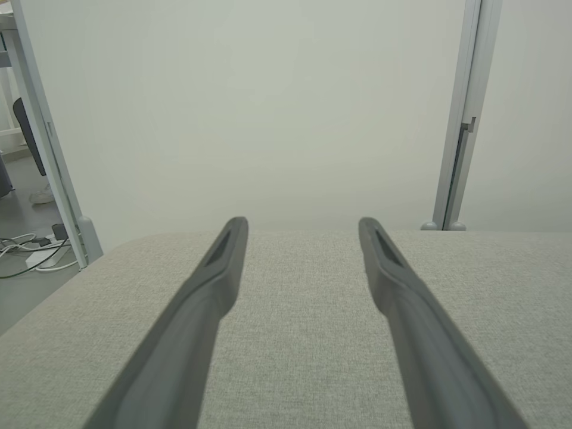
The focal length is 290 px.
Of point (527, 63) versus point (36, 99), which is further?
point (36, 99)

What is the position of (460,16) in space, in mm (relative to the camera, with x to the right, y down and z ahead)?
(351, -400, 534)

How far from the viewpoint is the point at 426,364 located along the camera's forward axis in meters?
0.056

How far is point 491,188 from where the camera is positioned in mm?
669

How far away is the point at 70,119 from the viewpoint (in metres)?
0.767

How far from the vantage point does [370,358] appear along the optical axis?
24.0cm

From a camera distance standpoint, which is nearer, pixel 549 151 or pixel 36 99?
pixel 549 151

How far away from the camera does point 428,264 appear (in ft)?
1.146

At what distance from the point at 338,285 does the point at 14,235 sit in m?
1.655

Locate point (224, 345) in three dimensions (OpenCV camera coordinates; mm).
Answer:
(-54, 118, 270)

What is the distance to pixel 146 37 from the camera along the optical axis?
652mm

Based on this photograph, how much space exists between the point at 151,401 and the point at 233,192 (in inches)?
29.24

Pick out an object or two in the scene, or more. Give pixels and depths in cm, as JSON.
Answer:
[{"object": "wall", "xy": [259, 119], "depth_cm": 68.9}]

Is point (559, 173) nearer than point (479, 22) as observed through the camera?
No

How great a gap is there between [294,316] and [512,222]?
70.7 cm

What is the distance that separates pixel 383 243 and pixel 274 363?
0.652 ft

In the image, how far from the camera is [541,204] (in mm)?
663

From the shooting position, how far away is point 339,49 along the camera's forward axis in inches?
23.54
